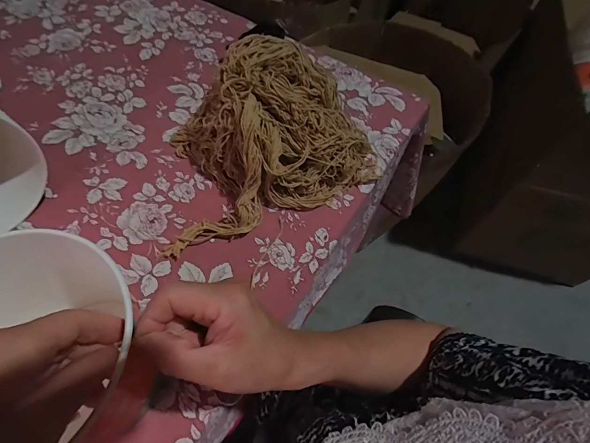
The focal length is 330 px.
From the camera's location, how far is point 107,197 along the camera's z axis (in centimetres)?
41.7

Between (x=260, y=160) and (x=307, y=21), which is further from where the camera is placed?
(x=307, y=21)

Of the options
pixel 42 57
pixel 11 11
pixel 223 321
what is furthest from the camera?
pixel 11 11

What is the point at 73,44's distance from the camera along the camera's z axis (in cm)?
57.1

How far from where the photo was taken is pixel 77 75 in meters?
0.531

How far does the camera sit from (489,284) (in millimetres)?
1241

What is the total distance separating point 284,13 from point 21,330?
1.348 meters

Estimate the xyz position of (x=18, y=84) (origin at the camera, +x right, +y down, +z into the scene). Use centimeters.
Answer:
(-43.5, -21.5, 51.4)

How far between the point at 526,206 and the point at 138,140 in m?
1.254

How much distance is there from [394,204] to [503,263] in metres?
1.082

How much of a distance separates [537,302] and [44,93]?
153.2 cm

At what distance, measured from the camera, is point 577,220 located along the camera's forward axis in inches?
39.92

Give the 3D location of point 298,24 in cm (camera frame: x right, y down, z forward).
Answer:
(1.4, -67.7, 112.6)

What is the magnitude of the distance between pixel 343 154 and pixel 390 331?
215 millimetres

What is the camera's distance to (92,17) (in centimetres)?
61.2

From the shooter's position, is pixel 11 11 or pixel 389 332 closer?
pixel 389 332

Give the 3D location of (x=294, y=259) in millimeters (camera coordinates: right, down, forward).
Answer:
(0, 45, 385)

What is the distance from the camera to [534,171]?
1.017m

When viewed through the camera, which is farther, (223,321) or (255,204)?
(255,204)

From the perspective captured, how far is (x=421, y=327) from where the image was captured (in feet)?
1.175

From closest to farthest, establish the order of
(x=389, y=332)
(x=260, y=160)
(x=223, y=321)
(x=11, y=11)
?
(x=223, y=321), (x=389, y=332), (x=260, y=160), (x=11, y=11)

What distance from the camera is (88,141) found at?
18.22 inches

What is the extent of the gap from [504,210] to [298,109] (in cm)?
121.4
